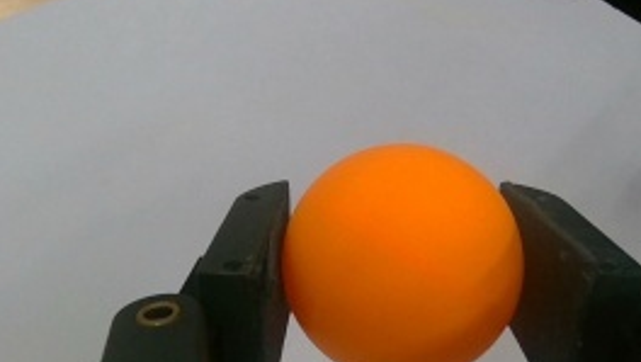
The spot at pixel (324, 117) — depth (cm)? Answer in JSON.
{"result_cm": 31.4}
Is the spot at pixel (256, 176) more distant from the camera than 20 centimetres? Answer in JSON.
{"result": true}
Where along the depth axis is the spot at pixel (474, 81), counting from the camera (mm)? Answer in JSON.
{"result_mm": 356}
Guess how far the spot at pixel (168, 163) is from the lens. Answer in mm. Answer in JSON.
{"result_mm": 277}
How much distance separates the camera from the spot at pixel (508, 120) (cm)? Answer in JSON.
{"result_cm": 33.9}
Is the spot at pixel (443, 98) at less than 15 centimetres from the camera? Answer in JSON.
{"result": false}
